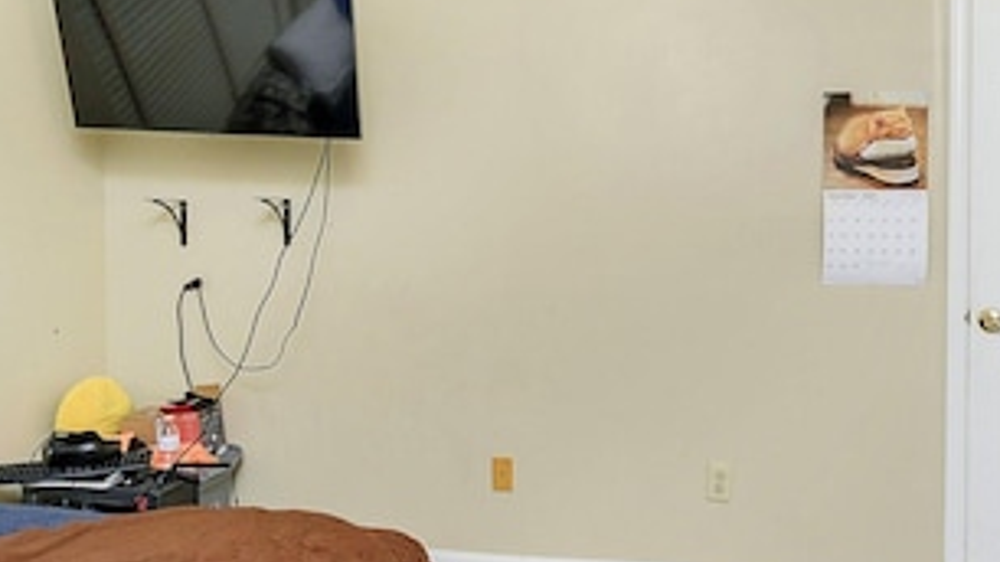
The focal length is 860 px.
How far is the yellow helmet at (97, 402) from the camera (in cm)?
285.2
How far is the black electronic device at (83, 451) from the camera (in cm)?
263.2
